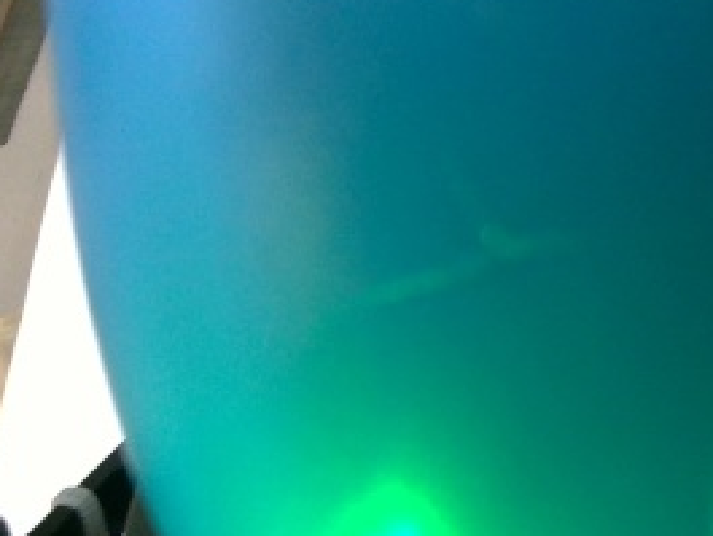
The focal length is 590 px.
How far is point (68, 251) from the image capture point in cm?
27.5

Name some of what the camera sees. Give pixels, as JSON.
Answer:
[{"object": "bottle", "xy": [534, 294]}]

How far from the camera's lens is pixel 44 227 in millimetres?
284

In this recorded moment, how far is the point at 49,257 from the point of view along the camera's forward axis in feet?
0.901

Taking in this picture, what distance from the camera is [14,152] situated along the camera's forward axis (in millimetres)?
1089

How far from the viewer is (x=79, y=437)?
22.7cm

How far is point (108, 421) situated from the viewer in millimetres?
229
